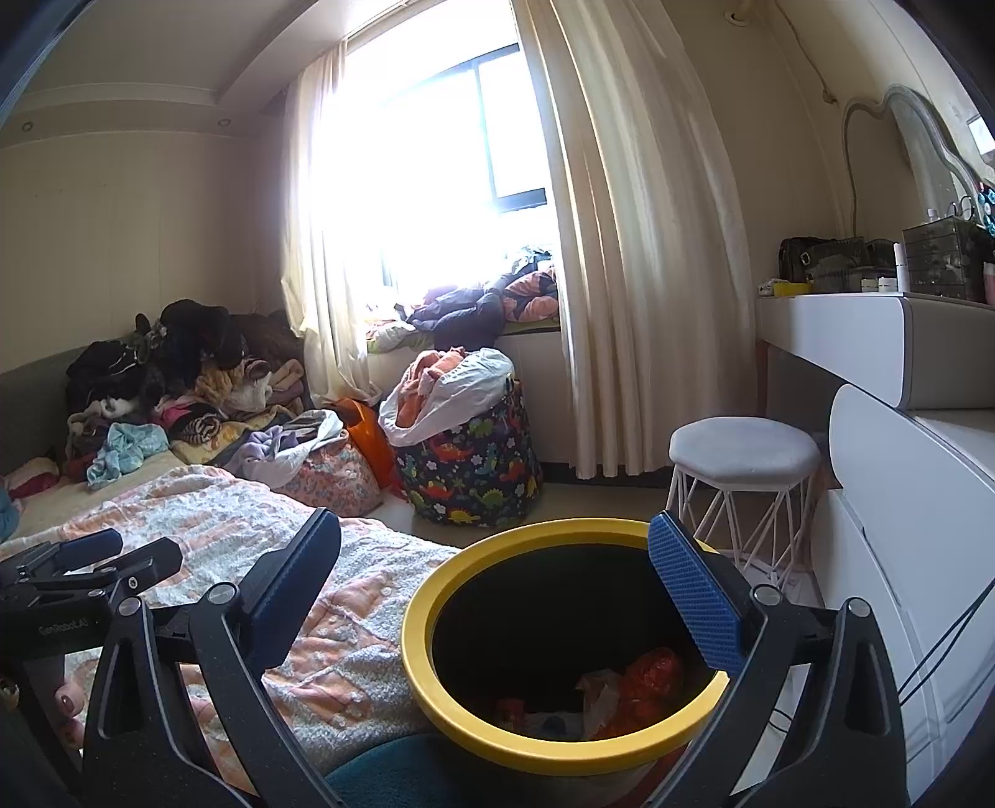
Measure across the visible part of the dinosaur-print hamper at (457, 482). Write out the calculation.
Real size: about 50.9 cm
Opposite edges: (415, 508), (530, 439)
Size in the image = sqrt((530 - 415)^2 + (508 - 439)^2) = 134 px
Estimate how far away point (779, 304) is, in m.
0.799
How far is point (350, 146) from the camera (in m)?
1.754
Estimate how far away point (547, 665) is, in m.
0.353
